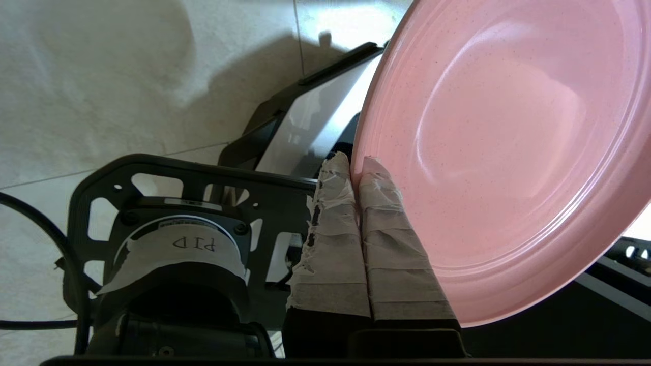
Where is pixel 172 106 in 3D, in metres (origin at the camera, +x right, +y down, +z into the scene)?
(-0.297, -0.151, 0.623)

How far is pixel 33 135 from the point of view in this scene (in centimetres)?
58.0

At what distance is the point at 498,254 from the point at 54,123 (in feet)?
2.37

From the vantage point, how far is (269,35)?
2.026 feet

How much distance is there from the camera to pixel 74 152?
611 mm

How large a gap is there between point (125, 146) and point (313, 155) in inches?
15.76

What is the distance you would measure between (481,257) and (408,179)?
0.07 m

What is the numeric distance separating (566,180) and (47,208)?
829 millimetres

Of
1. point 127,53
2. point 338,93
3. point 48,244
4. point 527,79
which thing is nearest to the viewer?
point 527,79

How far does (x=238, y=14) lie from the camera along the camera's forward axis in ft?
1.93

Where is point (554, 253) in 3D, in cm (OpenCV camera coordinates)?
(13.0, 3.9, 18.9)

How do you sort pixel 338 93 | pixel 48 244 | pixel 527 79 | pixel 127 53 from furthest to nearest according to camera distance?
pixel 48 244, pixel 127 53, pixel 338 93, pixel 527 79

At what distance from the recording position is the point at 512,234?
0.19 metres

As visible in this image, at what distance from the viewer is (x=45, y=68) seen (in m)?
0.54

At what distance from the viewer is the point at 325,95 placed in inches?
17.96

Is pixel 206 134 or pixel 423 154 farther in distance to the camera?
pixel 206 134

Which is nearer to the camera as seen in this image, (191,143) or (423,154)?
(423,154)

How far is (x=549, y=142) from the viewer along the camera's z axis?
0.17 metres

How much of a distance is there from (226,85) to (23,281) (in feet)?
2.00

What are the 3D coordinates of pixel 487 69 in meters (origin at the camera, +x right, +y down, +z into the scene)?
(0.071, -0.052, 0.147)

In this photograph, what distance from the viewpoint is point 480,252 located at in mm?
190

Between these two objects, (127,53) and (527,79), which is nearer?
(527,79)

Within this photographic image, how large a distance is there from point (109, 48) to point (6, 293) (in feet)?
1.91
